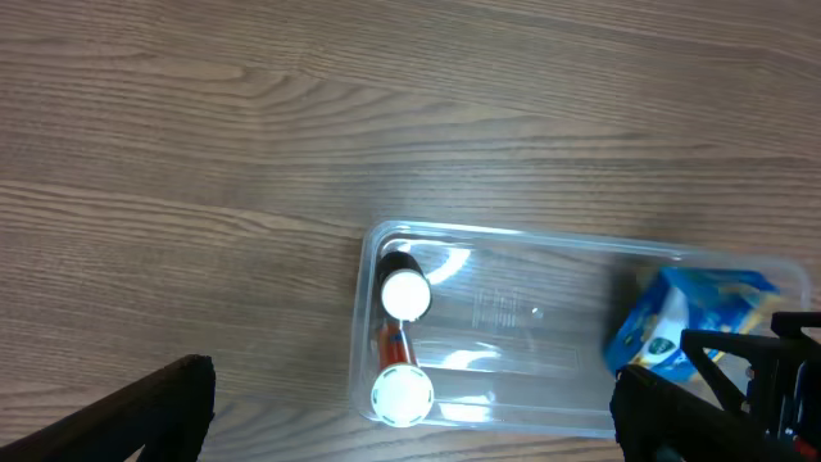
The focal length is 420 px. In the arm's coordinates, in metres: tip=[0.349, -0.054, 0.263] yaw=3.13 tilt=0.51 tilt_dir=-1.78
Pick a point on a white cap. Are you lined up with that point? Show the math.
White cap: at (406, 288)
Spot straight below the gripper: (382, 300)
Gap right in the image: about 0.014 m
Gap up in the image: about 0.007 m
Image right, in the arm's axes = (cos(yaw), sin(yaw)) = (cos(3.13), sin(3.13)) = (-1.000, 0.012)
Image up, in the arm's axes = (-sin(yaw), cos(yaw)) = (-0.012, -1.000)
Move = gap right * image right + gap up * image up = 0.014 * (-1.000, 0.012) + 0.007 * (-0.012, -1.000) = (-0.014, -0.007) m
Target = tip + move = (0.349, -0.054) + (-0.014, -0.007) = (0.335, -0.061) m
Length of the move = sqrt((-0.014)^2 + (-0.007)^2) = 0.016 m
Lined up (within 0.02 m)? 0.016 < 0.02, so yes
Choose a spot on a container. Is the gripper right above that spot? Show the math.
Container: at (536, 293)
Spot straight below the gripper: (382, 300)
Gap right in the image: about 0.143 m
Gap up in the image: about -0.007 m
Image right, in the arm's axes = (cos(yaw), sin(yaw)) = (cos(3.13), sin(3.13)) = (-1.000, 0.012)
Image up, in the arm's axes = (-sin(yaw), cos(yaw)) = (-0.012, -1.000)
Move = gap right * image right + gap up * image up = 0.143 * (-1.000, 0.012) + (-0.007) * (-0.012, -1.000) = (-0.143, 0.009) m
Target = tip + move = (0.349, -0.054) + (-0.143, 0.009) = (0.206, -0.045) m
Length of the move = sqrt((-0.143)^2 + 0.009^2) = 0.143 m
Lined up (within 0.02 m)? 0.143 >= 0.02, so no
